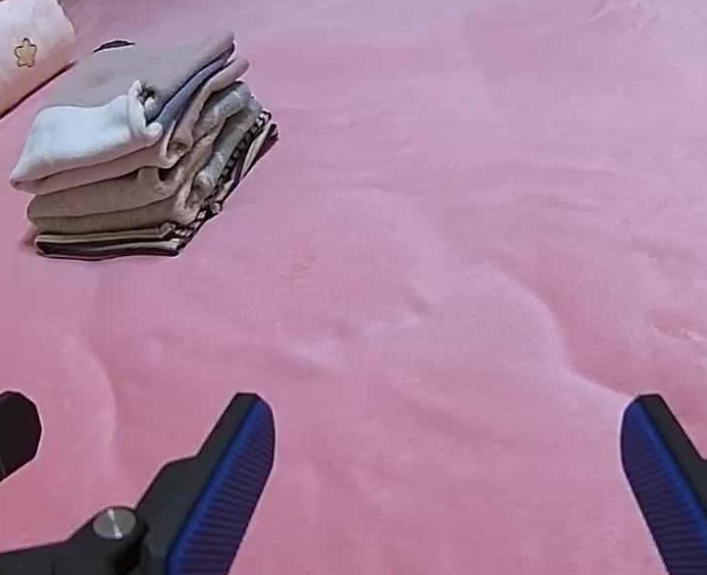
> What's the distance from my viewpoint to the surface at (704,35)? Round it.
Approximately 80 centimeters.
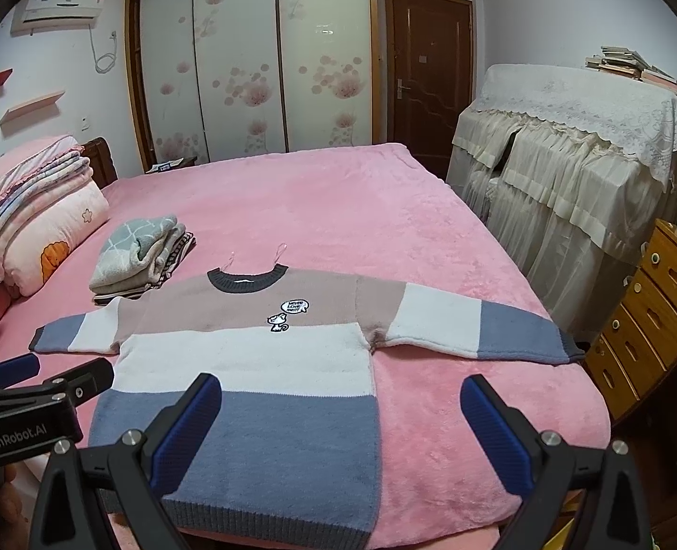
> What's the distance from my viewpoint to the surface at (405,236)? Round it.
Approximately 69 centimeters.
